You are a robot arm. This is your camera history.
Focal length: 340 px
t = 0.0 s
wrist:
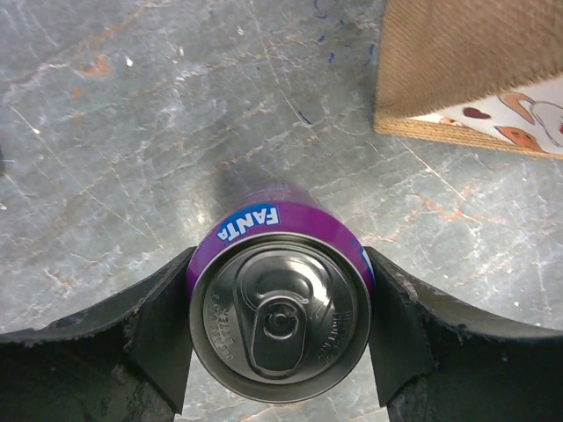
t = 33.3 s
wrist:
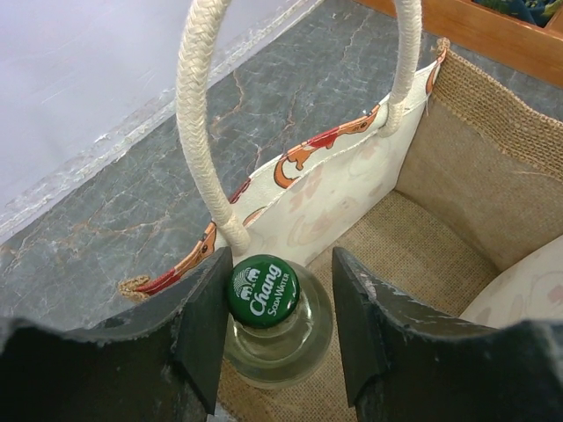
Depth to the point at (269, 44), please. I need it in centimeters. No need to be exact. Maybe 43 cm.
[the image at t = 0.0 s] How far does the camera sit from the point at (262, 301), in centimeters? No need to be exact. Close to 10 cm.
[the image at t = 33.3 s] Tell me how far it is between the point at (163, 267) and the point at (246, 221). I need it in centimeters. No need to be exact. roughly 16 cm
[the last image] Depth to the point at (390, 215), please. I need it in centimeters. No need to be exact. Its depth is about 31 cm.
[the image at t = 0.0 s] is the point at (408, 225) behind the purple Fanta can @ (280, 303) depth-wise yes
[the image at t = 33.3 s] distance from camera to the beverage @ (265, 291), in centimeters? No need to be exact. The depth is 12 cm.
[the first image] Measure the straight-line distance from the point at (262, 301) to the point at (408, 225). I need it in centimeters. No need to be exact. About 17 cm.
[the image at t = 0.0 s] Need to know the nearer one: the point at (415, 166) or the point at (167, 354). The point at (167, 354), it seems.
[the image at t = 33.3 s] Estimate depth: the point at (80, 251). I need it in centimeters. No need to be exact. Around 31 cm.
